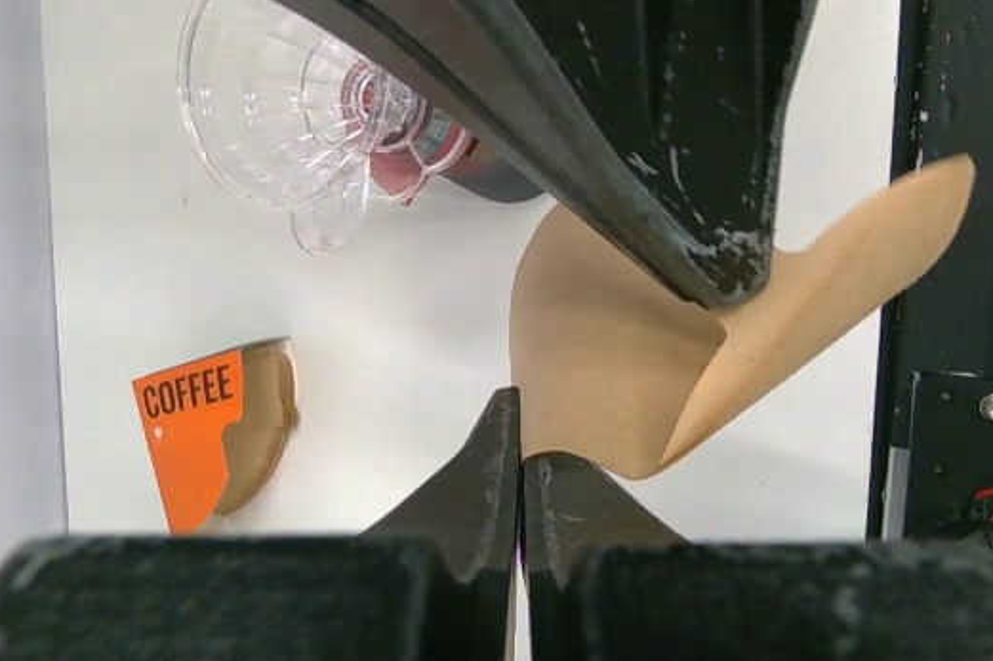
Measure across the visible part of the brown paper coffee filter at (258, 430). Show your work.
Actual size ≈ 12.9 cm
Edges: (241, 506), (278, 346)
Size in the image = √((278 - 241)² + (506 - 346)²) = 164 px
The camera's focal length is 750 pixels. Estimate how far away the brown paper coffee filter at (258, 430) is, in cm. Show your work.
Distance = focal length × actual size / size in the image = 750 × 12.9 / 164 = 59.0 cm
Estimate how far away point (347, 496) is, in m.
0.565
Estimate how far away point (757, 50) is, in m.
0.103
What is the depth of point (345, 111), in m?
0.361
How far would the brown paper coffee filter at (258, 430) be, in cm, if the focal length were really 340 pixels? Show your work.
Distance = focal length × actual size / size in the image = 340 × 12.9 / 164 = 26.7 cm
